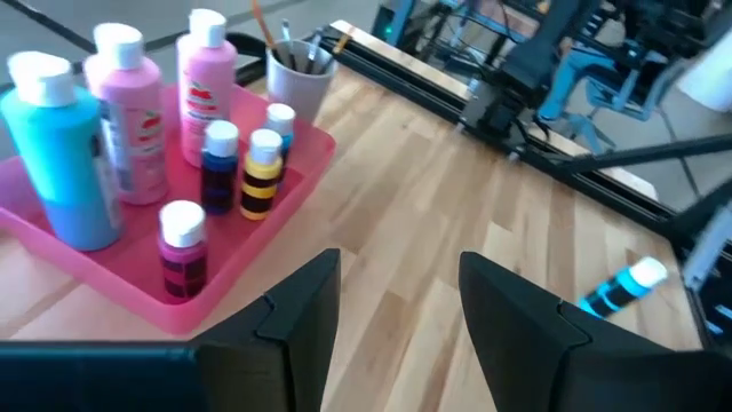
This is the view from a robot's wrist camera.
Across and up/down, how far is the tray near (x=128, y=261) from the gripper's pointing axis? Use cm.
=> The alignment correction needed for the tray near (x=128, y=261) in gripper coordinates is 22.2cm to the left and 9.9cm down.
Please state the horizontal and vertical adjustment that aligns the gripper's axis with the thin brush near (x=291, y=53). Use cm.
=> Move the gripper 10.8cm to the left and 8.1cm up.
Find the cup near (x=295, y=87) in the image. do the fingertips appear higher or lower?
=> In the image, the fingertips appear lower than the cup near (x=295, y=87).
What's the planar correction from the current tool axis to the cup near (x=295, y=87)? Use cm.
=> To line the gripper up with the cup near (x=295, y=87) in its own frame, it should move 9.6cm to the left and 4.1cm up.
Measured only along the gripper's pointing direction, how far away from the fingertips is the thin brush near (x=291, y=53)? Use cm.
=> Close to 40.5cm.
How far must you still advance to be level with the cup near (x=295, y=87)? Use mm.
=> I'd say 354mm.
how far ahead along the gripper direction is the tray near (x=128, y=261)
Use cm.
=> 19.1cm forward.
